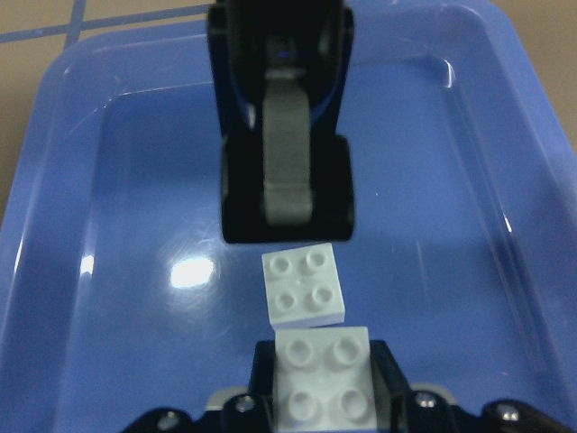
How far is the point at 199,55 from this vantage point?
0.249 m

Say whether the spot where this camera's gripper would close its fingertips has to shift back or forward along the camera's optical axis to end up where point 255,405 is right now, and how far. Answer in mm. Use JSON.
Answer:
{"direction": "back", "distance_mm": 48}

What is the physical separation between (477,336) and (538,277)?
39 millimetres

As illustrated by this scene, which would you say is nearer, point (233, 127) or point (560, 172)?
point (233, 127)

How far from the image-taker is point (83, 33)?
0.297 m

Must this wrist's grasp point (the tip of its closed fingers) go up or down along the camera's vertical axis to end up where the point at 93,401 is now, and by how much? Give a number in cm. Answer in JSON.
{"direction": "down", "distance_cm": 2.4}

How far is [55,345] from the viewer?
0.194 meters

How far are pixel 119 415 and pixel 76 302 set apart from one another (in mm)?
60

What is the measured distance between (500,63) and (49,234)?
9.56 inches

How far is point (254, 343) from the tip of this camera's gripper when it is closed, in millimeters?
41

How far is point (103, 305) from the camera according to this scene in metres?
0.205

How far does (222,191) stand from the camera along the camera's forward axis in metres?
0.098

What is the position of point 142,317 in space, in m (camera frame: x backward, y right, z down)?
(-0.200, -0.070, 0.048)

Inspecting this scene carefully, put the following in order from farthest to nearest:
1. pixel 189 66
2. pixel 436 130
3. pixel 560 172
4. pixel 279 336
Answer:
pixel 189 66, pixel 436 130, pixel 560 172, pixel 279 336

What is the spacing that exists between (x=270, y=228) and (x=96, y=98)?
211 mm

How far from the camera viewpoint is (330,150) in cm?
10.3

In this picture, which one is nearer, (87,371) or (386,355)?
(386,355)

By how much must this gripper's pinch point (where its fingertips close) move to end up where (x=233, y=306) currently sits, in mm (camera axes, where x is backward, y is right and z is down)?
(-38, -39, -16)

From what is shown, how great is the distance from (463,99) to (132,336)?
0.217 m

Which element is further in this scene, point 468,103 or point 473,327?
point 468,103

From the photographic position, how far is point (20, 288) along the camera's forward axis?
18.7cm

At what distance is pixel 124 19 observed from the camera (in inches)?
11.78

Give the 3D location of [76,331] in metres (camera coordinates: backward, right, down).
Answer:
(-0.201, -0.103, 0.055)

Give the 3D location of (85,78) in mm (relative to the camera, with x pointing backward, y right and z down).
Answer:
(-247, -121, -83)

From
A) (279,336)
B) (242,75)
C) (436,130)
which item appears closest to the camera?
(242,75)

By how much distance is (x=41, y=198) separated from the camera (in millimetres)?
209

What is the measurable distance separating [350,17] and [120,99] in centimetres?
20.6
